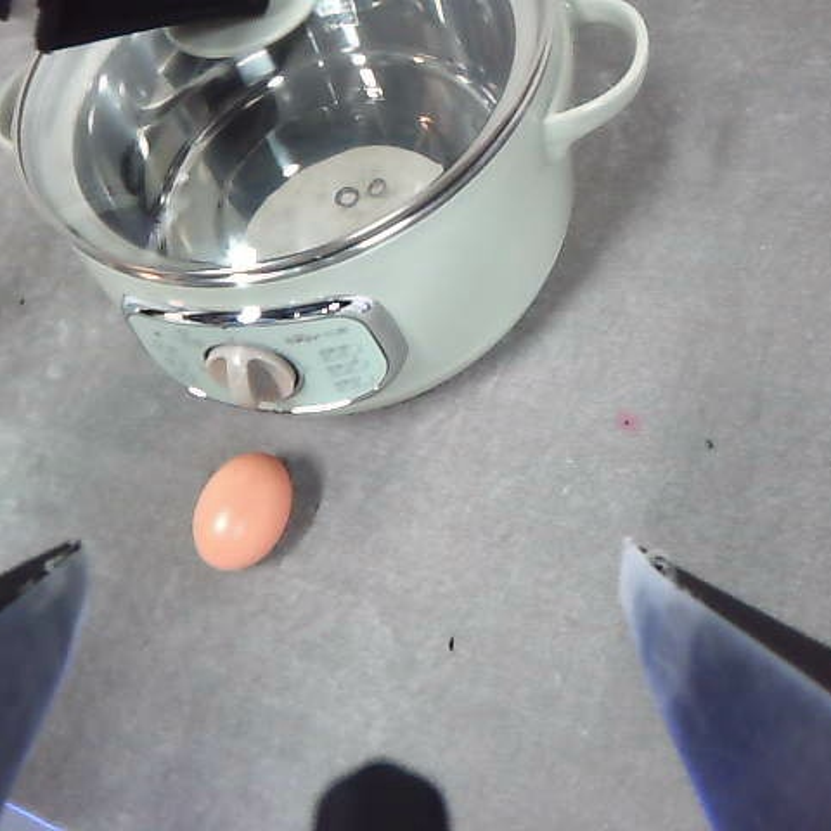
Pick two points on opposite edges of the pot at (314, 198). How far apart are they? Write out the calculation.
True span ~ 23.6 cm
Edge pixels: (37, 206), (570, 206)
Span in the image = 570 - 37 = 533 px
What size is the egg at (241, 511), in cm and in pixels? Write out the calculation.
True span ~ 5.8 cm
Edge pixels: (219, 569), (265, 453)
Span in the image = sqrt((265 - 219)**2 + (569 - 453)**2) = 125 px
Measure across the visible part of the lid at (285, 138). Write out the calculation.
True span ~ 21.3 cm
Edge pixels: (33, 190), (535, 87)
Span in the image = sqrt((535 - 33)**2 + (190 - 87)**2) = 512 px
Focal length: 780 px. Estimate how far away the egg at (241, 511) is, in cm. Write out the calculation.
Distance from the camera = focal length * true span / span in the image = 780 * 5.8 / 125 = 36.2 cm
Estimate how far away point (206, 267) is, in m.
0.299
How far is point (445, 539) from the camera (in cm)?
36.6
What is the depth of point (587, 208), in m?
0.425
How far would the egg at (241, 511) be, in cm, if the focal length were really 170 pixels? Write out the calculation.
Distance from the camera = focal length * true span / span in the image = 170 * 5.8 / 125 = 7.9 cm
